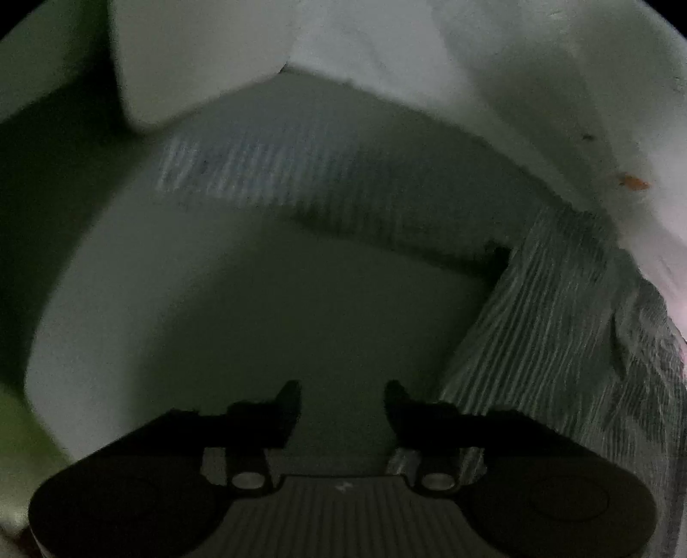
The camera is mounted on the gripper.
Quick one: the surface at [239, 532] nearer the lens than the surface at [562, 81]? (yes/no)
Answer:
yes
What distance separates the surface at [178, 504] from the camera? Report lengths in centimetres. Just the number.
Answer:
5.0
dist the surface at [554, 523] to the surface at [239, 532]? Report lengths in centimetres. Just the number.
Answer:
5.9
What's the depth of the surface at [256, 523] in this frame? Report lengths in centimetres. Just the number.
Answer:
4.9
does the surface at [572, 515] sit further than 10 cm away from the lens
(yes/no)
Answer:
no
